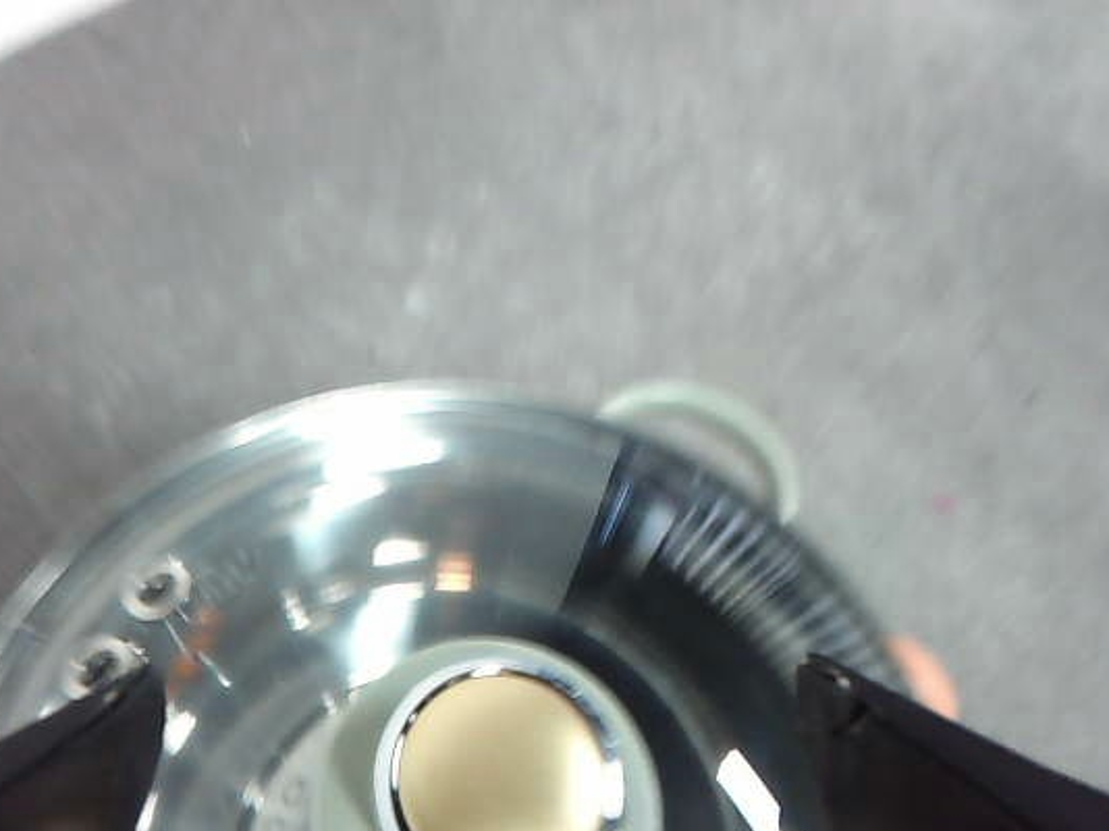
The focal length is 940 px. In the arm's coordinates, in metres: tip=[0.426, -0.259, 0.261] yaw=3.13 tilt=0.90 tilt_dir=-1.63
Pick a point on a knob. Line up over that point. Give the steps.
Knob: at (499, 786)
Spot straight below the gripper: (467, 779)
Gap right in the image ~ 0.006 m
Gap up in the image ~ -0.002 m
Image right, in the arm's axes = (cos(yaw), sin(yaw)) = (cos(3.13), sin(3.13)) = (-1.000, 0.012)
Image up, in the arm's axes = (-sin(yaw), cos(yaw)) = (-0.012, -1.000)
Move = gap right * image right + gap up * image up = 0.006 * (-1.000, 0.012) + (-0.002) * (-0.012, -1.000) = (-0.006, 0.002) m
New position = tip + move = (0.426, -0.259) + (-0.006, 0.002) = (0.420, -0.257) m
Length of the move = sqrt((-0.006)**2 + 0.002**2) = 0.006 m
Lined up already (within 0.02 m)? 0.006 < 0.02, so yes
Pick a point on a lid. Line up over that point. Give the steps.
Lid: at (426, 478)
Spot straight below the gripper: (467, 779)
Gap right in the image ~ -0.010 m
Gap up in the image ~ 0.104 m
Image right, in the arm's axes = (cos(yaw), sin(yaw)) = (cos(3.13), sin(3.13)) = (-1.000, 0.012)
Image up, in the arm's axes = (-sin(yaw), cos(yaw)) = (-0.012, -1.000)
Move = gap right * image right + gap up * image up = -0.010 * (-1.000, 0.012) + 0.104 * (-0.012, -1.000) = (0.009, -0.104) m
New position = tip + move = (0.426, -0.259) + (0.009, -0.104) = (0.435, -0.363) m
Length of the move = sqrt(0.009**2 + (-0.104)**2) = 0.104 m
Lined up already (within 0.02 m)? 0.104 >= 0.02, so no
